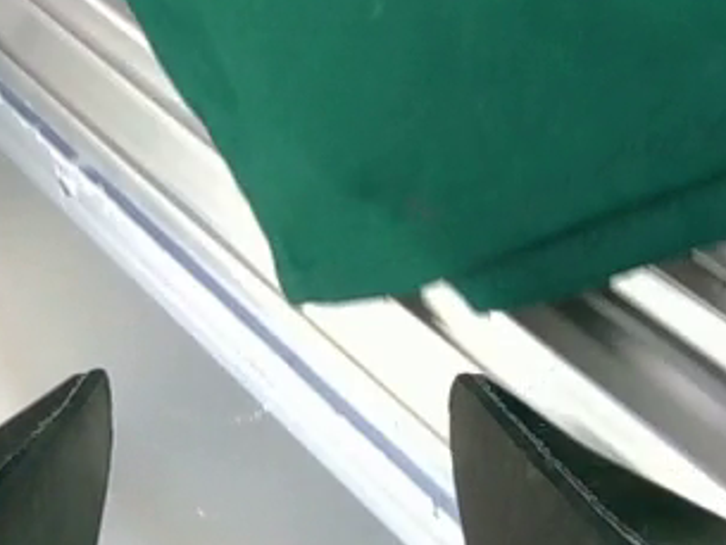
Quick check: how far is the spot at (177, 32) from the spot at (710, 453)? I need it in inches.

about 5.6 inches

Quick check: how far is the spot at (441, 172) from the spot at (462, 508)? I need it in inches.

about 2.4 inches

Quick check: how far is the spot at (277, 165) from the spot at (29, 500)? I need it in inches.

about 4.6 inches

